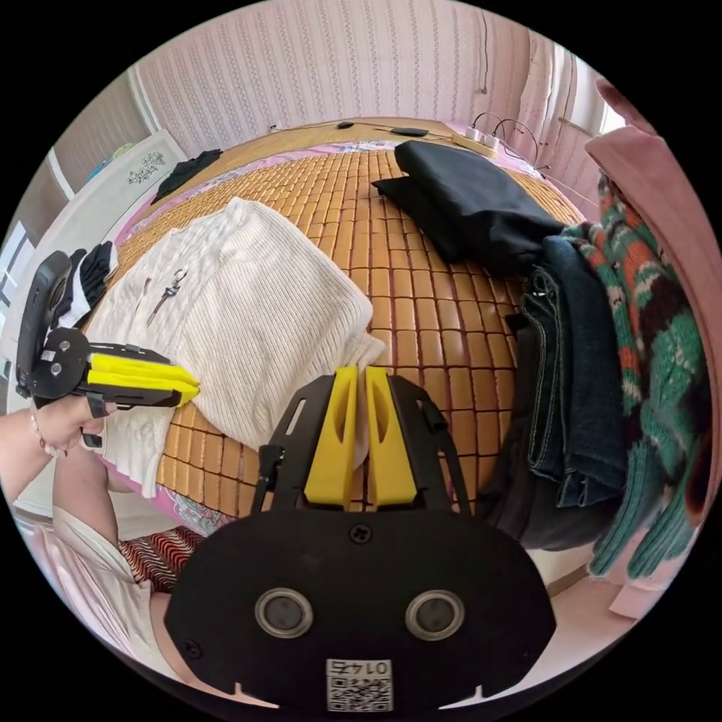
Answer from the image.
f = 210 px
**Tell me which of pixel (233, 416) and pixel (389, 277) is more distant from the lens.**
Pixel (389, 277).

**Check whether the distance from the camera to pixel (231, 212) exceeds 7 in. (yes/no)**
Yes.

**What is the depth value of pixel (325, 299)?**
8.9 in.

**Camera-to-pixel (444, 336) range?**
8.7 in.

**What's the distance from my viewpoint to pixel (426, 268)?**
10.0 in.

